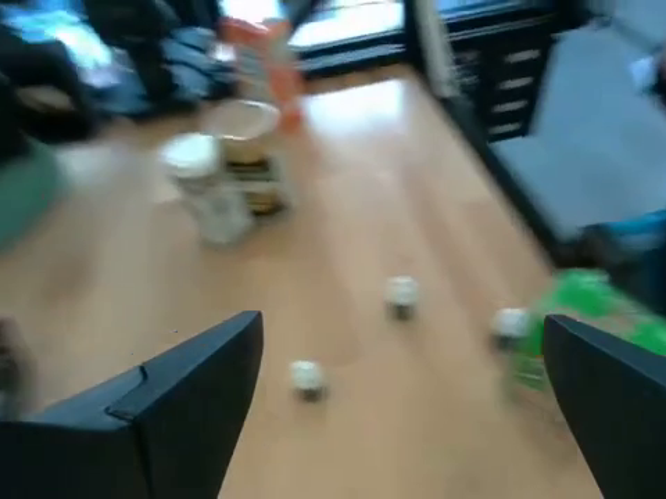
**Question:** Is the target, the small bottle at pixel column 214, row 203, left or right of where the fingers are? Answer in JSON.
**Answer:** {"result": "left"}

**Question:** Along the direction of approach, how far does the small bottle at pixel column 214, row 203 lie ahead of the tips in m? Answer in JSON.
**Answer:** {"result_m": 0.301}

